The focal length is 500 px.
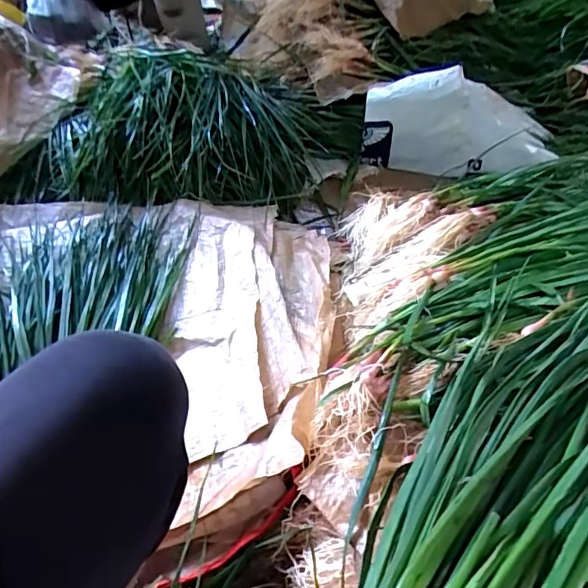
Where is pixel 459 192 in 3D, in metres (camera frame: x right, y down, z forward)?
(0.282, -0.174, 0.846)

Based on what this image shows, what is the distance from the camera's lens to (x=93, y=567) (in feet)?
1.04

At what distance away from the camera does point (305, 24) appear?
1.39m

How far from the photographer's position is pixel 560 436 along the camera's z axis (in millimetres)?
441

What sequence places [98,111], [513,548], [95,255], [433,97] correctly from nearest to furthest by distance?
[513,548] → [95,255] → [98,111] → [433,97]

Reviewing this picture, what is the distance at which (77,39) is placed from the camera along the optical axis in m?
1.26

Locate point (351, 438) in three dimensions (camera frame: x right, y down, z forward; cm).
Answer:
(5.7, 14.4, 49.5)

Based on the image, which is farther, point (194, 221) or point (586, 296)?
point (194, 221)

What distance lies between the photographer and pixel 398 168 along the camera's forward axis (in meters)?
1.26

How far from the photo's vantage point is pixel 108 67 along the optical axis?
3.542ft

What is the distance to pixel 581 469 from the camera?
37.4 cm

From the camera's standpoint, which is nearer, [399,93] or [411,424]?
[411,424]

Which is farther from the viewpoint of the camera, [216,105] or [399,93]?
[399,93]

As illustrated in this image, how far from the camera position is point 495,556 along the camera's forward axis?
1.048ft

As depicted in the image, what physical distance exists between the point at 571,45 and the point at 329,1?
723mm

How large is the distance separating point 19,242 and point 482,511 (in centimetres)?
86.3

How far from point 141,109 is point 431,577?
903 mm

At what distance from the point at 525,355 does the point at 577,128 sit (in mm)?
1005

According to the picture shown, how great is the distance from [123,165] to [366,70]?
71.4 cm

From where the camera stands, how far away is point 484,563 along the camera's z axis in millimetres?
314

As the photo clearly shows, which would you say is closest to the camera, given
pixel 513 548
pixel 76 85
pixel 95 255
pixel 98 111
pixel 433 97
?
pixel 513 548

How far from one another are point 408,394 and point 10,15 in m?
1.32

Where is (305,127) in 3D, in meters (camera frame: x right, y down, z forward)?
(0.029, -0.403, 1.198)
